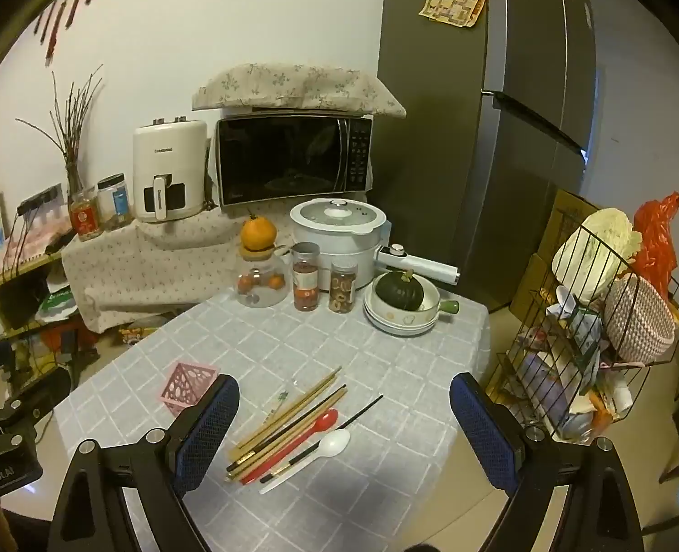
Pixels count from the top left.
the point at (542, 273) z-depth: 92cm
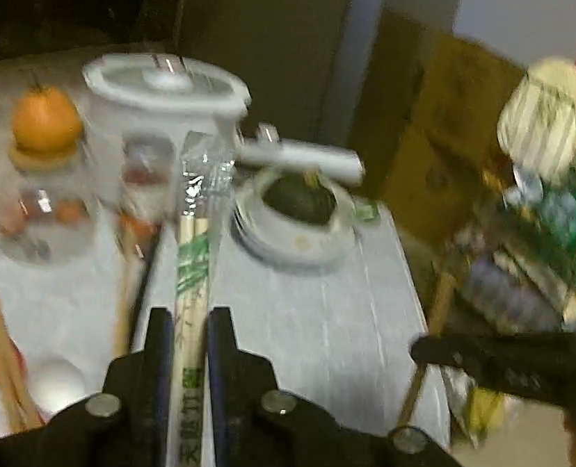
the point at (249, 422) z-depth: 8cm
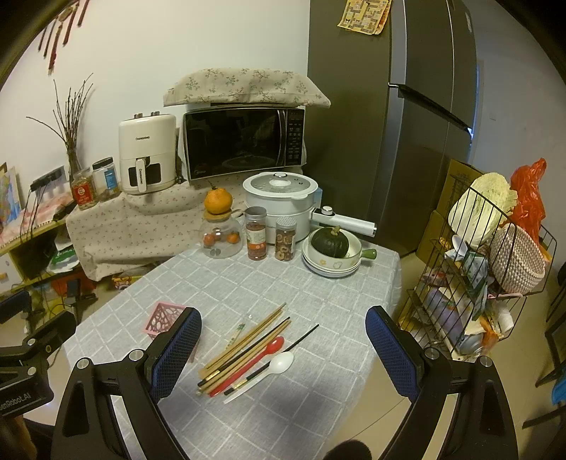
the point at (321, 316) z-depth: 48cm
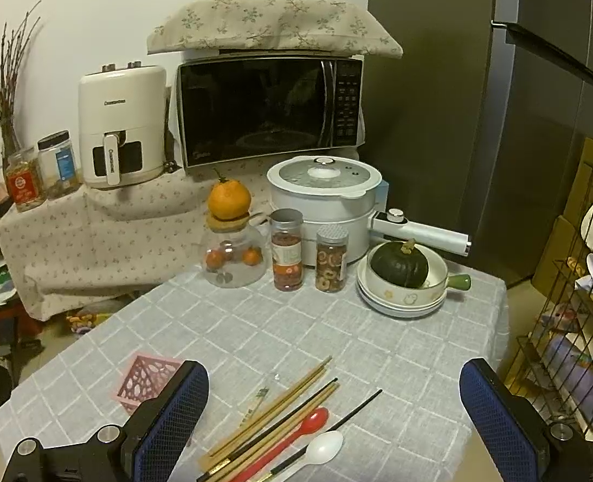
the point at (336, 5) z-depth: 64cm
